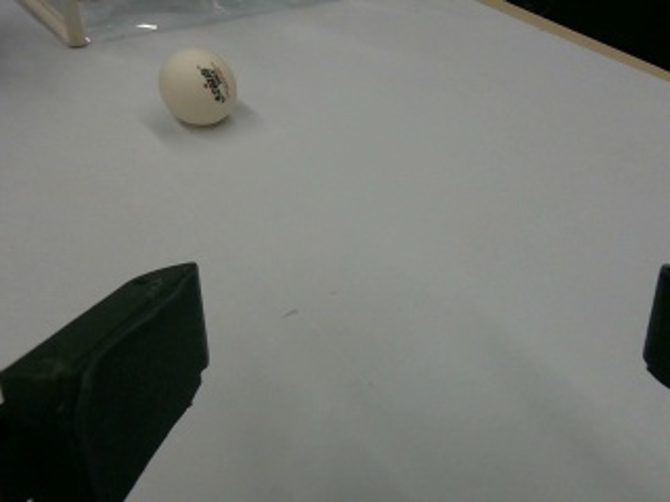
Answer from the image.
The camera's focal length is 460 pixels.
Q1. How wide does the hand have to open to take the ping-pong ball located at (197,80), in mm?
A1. 38 mm wide.

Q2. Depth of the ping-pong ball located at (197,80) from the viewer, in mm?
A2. Somewhere near 230 mm.

